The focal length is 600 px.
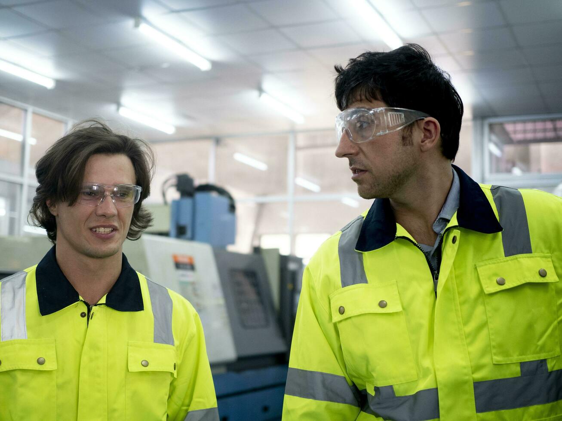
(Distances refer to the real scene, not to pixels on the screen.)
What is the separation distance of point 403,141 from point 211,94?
22.1 ft

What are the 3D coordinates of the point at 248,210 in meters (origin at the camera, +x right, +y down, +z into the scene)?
(-0.56, 0.00, 10.30)

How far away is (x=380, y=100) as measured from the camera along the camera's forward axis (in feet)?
5.44

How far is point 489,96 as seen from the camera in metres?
7.89

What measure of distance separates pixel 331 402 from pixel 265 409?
2.11m

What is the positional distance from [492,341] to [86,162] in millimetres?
1198

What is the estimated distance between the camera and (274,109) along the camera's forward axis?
29.0ft

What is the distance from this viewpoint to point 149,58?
688 cm

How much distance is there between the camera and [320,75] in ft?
24.1

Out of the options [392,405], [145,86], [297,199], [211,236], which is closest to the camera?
[392,405]

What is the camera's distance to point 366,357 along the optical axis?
1526 mm

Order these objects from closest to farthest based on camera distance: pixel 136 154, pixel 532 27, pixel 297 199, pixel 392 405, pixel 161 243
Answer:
pixel 392 405 → pixel 136 154 → pixel 161 243 → pixel 532 27 → pixel 297 199

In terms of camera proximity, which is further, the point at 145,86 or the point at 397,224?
the point at 145,86

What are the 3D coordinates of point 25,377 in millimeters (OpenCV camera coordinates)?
(-649, 424, 1524)

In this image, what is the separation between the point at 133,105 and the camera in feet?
28.3

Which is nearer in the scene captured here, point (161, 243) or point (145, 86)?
point (161, 243)

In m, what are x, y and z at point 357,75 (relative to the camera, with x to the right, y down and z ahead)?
(0.21, -0.38, 1.67)

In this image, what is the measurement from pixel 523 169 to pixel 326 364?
25.6 ft

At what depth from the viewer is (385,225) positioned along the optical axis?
1621mm

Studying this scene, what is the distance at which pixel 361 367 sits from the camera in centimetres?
154

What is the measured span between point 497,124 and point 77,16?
6.00m

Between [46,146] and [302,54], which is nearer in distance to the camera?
[302,54]

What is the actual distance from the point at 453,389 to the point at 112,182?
108 centimetres
